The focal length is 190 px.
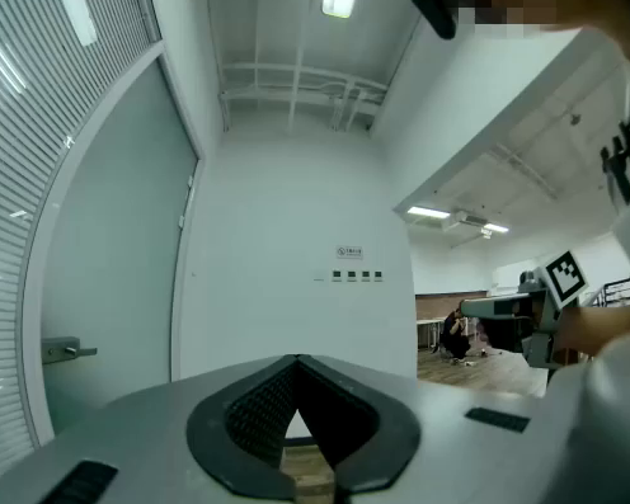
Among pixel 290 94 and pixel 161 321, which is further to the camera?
pixel 290 94

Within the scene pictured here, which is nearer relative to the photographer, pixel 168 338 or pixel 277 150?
pixel 168 338

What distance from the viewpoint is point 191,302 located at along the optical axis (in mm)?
1235

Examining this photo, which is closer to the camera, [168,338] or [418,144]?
[168,338]

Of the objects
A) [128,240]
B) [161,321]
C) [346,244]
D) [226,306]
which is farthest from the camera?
[346,244]

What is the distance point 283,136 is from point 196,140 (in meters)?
1.058

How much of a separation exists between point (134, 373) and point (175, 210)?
101.1 cm

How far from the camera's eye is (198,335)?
1.194m

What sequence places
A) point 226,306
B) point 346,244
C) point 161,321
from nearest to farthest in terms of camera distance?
point 161,321, point 226,306, point 346,244

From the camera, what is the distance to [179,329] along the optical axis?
1.031 meters

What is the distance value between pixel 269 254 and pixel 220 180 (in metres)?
0.880

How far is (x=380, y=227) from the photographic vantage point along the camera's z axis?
6.151ft

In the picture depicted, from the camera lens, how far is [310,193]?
180.4cm

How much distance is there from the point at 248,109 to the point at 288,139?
0.751 m

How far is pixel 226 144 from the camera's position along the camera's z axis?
178.8cm

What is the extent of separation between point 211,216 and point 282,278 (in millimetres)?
827

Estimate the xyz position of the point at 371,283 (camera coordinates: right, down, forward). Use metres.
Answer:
(0.501, 0.276, 1.666)

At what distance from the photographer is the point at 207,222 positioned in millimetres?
1485

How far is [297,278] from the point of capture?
152.3 centimetres

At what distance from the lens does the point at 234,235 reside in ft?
4.938

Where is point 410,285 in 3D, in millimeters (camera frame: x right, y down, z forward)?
(927, 307, 1765)

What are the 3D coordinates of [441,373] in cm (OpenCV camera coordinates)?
(215.2, 195.6, 258.4)

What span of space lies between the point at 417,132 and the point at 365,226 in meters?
1.053
